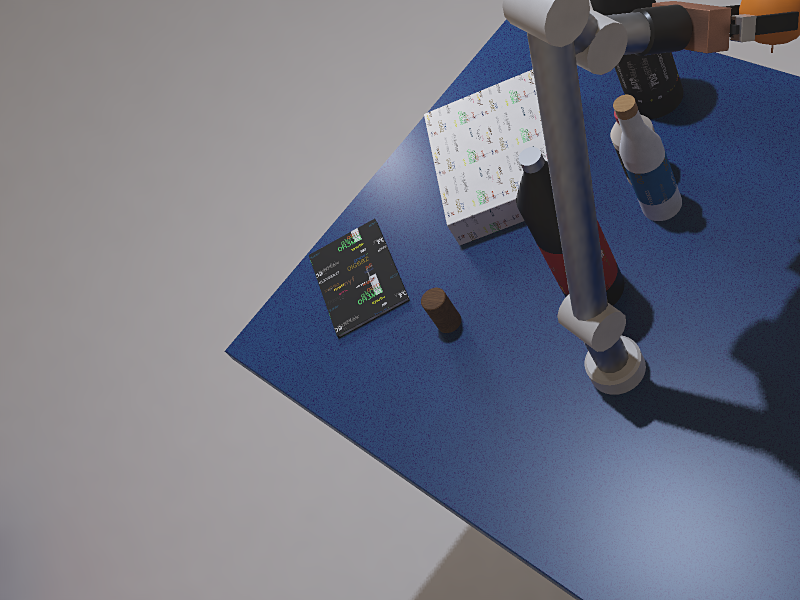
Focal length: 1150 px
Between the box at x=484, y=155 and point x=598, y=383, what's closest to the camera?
Point x=598, y=383.
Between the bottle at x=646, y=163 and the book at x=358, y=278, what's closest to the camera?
The bottle.
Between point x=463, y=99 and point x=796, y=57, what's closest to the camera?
Point x=463, y=99.
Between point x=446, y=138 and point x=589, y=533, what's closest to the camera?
Point x=589, y=533.
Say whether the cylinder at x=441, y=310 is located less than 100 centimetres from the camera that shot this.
No.
